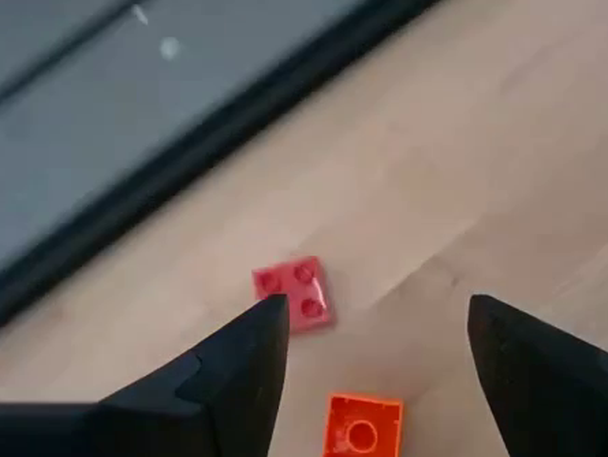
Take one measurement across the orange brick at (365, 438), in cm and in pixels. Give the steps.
Actual size ~ 3.2 cm
Edges: (324, 434), (400, 442)
Size in pixels = sqrt((400 - 324)**2 + (442 - 434)**2) = 76 px
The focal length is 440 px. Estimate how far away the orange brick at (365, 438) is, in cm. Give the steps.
Depth = focal length * actual size / size in pixels = 440 * 3.2 / 76 = 18.5 cm
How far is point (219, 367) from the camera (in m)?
0.069
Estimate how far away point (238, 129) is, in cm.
23.3
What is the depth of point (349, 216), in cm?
23.1
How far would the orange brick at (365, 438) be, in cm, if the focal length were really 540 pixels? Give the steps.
Depth = focal length * actual size / size in pixels = 540 * 3.2 / 76 = 22.7 cm
